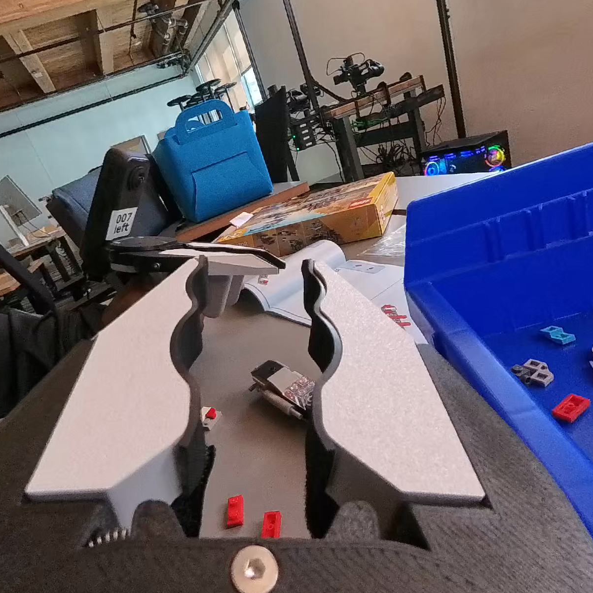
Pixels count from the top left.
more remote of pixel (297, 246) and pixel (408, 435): Pixel (297, 246)
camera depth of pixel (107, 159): 33.0 centimetres
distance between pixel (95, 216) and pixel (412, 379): 34.3 centimetres
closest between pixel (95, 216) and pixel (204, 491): Pixel (204, 491)
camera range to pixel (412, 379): 8.9 centimetres
